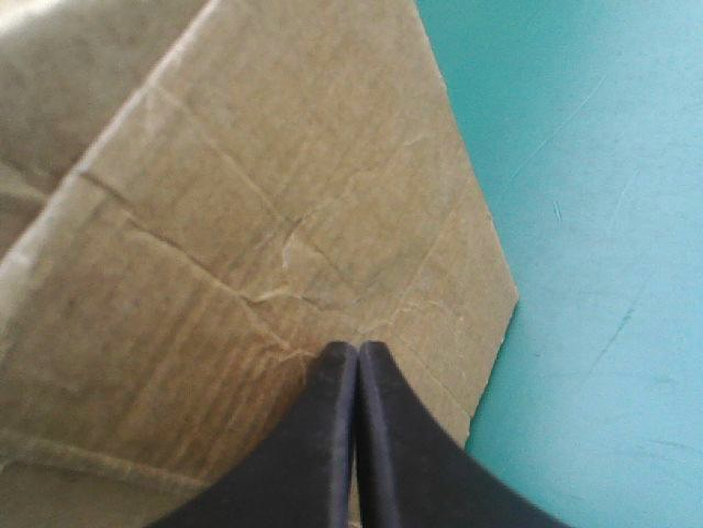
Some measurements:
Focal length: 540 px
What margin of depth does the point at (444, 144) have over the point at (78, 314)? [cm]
About 6.3 centimetres further away.
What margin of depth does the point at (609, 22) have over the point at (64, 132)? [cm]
About 20.7 centimetres further away.
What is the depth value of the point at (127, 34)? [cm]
Roughly 7.2 centimetres.
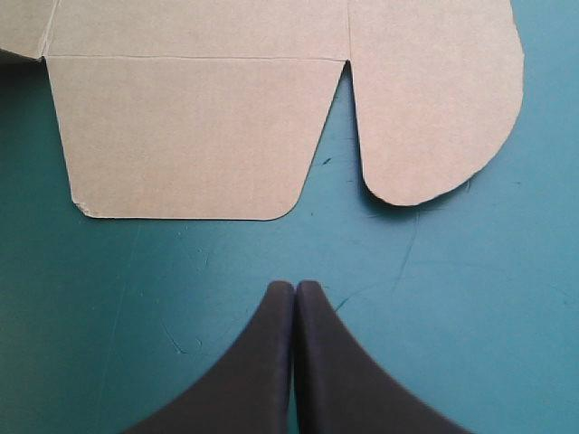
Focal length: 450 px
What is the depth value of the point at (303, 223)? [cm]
Roughly 22.8 centimetres.
